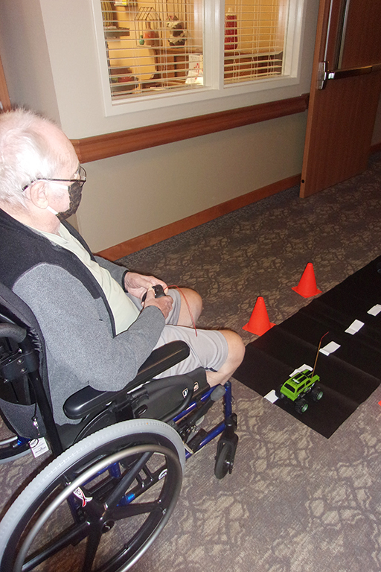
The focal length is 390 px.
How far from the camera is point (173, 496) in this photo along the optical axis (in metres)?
1.06

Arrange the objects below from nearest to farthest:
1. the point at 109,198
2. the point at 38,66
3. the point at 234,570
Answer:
1. the point at 234,570
2. the point at 38,66
3. the point at 109,198

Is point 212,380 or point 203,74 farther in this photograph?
point 203,74

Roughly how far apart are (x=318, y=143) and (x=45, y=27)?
228cm

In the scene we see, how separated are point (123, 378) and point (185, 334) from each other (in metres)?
0.37

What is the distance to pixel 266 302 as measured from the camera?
220 cm

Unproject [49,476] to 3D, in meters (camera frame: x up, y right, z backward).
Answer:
(-0.37, -0.28, -0.76)

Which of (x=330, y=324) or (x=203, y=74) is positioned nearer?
(x=330, y=324)

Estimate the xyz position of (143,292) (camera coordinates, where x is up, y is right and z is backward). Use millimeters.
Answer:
(-21, -153, -1285)

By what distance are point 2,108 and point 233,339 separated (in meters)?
1.90

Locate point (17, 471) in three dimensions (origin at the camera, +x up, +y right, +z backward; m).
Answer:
(-0.65, -0.60, -1.36)

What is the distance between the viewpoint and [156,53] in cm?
435

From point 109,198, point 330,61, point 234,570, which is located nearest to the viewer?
point 234,570

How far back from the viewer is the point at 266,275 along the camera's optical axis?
2.45 m

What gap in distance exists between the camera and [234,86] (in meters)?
2.72

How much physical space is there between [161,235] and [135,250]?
24 cm

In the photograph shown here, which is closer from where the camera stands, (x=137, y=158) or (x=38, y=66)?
(x=38, y=66)

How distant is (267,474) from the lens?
1.32 meters

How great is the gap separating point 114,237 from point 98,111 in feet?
2.47

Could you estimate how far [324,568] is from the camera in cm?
107

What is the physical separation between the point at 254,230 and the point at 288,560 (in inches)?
89.8

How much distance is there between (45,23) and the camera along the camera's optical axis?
1.78 metres

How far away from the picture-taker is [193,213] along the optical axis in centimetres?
295
